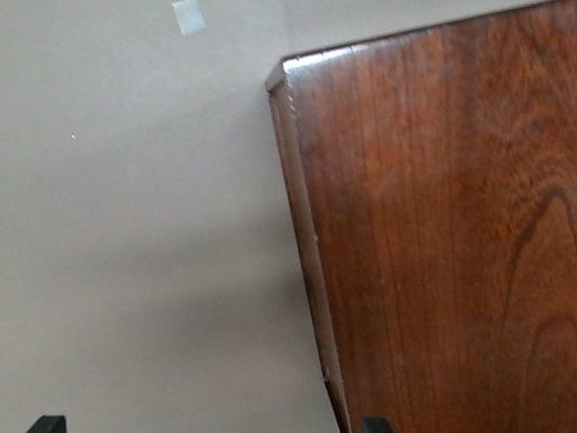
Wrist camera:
larger camera distance the spot at (x=468, y=136) or the spot at (x=239, y=301) ... the spot at (x=239, y=301)
depth of the spot at (x=464, y=44) ... 0.311 m
line length the spot at (x=468, y=136) to the spot at (x=239, y=301) ... 0.313 m
measured depth of the spot at (x=138, y=122) ... 0.497 m
the spot at (x=464, y=44) → the spot at (x=562, y=138) length ... 0.087 m
the spot at (x=372, y=386) distance from the spot at (x=138, y=122) ... 0.335 m
